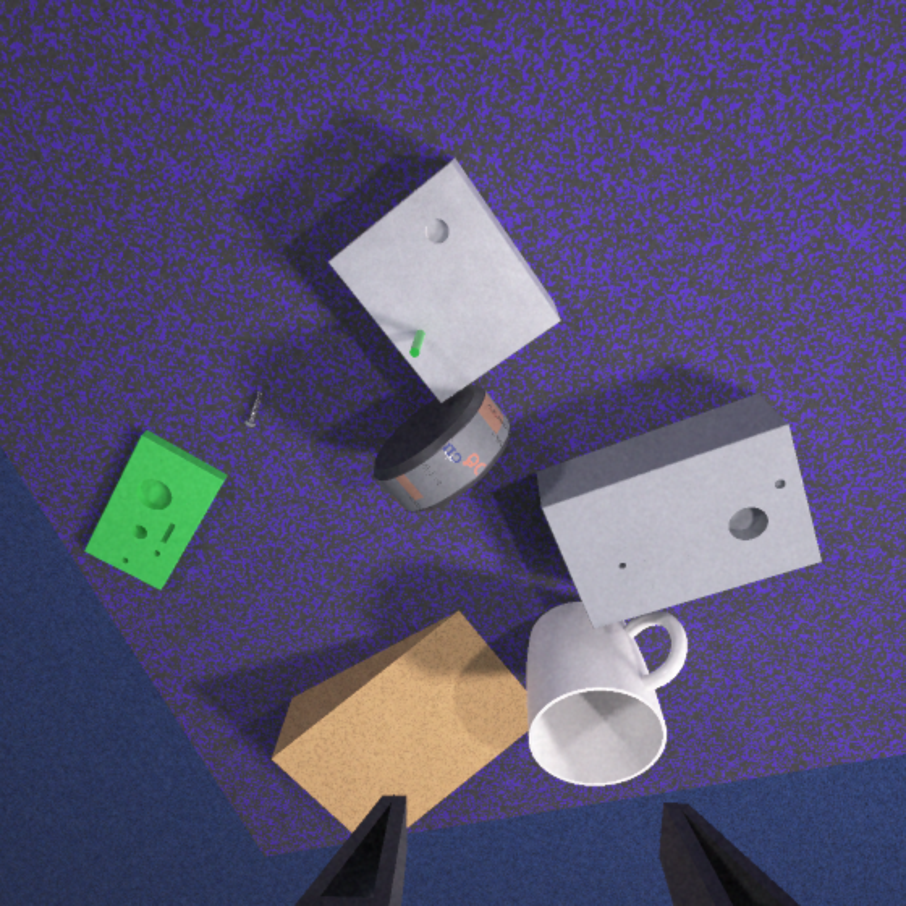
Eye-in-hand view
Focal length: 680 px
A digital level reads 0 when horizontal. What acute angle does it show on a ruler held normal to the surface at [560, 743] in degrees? 1
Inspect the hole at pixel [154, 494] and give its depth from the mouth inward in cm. 0.7
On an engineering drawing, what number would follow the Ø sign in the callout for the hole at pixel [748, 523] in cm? 2.4
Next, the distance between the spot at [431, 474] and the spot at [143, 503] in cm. 23.6
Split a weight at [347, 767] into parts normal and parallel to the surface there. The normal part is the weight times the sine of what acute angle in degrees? 70
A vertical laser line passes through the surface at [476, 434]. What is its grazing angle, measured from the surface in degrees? 43
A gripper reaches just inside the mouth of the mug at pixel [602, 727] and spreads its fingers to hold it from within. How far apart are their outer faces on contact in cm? 8.5
